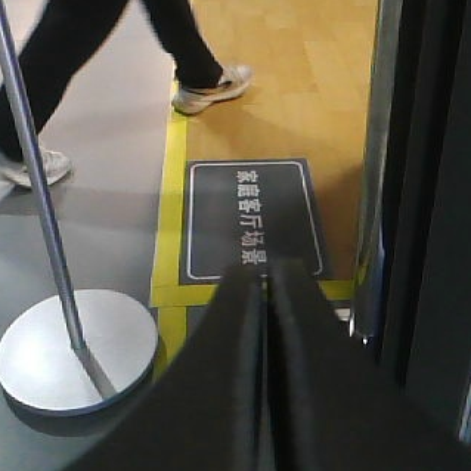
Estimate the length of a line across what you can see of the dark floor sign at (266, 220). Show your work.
True span ≈ 30.3 cm
Endpoints: (185, 222), (318, 219)
Span in the image = sqrt((318 - 185)^2 + (222 - 219)^2) = 133 px
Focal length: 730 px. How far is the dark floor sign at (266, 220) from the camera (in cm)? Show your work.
Distance from the camera = focal length * true span / span in the image = 730 * 30.3 / 133 = 166.3 cm
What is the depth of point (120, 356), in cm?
127.8
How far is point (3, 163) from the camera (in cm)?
179.2
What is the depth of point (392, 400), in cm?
7.8
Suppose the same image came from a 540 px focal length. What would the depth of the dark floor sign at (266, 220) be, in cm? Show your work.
Distance from the camera = focal length * true span / span in the image = 540 * 30.3 / 133 = 123.0 cm
